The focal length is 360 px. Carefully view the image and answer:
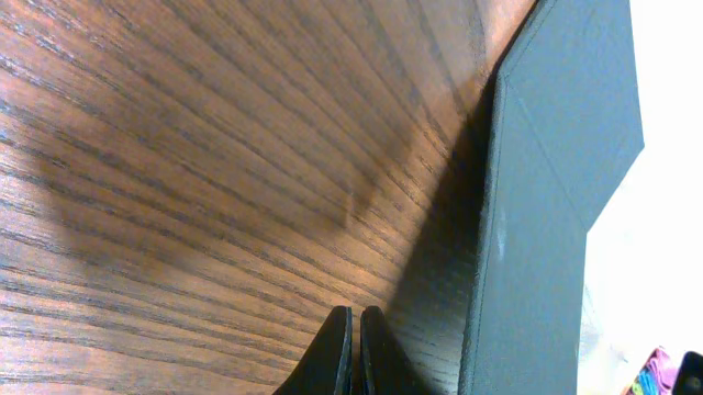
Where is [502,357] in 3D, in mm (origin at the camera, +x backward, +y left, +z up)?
(-123, -51, -55)

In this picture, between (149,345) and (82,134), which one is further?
(149,345)

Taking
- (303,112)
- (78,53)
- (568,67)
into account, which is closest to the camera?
(78,53)

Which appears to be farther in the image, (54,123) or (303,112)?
(303,112)

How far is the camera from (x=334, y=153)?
105mm

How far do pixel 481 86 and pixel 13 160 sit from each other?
0.134 metres

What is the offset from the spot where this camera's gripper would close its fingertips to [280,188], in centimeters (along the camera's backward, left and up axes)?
(-0.4, 2.0, 3.7)

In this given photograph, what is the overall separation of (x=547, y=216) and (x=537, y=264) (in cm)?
2.7

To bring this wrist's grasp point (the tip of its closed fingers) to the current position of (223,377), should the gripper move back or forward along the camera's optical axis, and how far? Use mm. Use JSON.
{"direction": "forward", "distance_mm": 20}

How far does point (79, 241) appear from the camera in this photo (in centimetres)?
7.5

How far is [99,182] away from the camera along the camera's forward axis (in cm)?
7.3

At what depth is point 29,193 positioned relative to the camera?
6.7 centimetres

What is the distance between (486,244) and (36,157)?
11.8 centimetres

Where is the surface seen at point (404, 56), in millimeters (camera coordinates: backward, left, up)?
(-106, -15, 42)

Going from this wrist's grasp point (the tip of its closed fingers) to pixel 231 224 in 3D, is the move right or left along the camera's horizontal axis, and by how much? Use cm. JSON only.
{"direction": "left", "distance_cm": 3.2}

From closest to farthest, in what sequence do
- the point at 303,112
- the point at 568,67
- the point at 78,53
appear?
the point at 78,53, the point at 303,112, the point at 568,67

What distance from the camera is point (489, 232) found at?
0.394 feet

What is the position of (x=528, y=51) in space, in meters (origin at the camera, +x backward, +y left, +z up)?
(-0.138, -0.068, 0.057)

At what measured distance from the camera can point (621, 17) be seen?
0.168 meters

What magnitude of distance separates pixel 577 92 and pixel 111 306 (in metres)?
0.203

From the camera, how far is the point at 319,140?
3.96 inches

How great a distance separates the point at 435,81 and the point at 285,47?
0.055m

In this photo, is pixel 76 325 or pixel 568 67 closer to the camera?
pixel 76 325

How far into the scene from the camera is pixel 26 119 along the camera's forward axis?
0.206 ft

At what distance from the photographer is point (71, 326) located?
3.18 inches

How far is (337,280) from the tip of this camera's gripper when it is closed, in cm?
3.4

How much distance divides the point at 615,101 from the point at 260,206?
211 millimetres
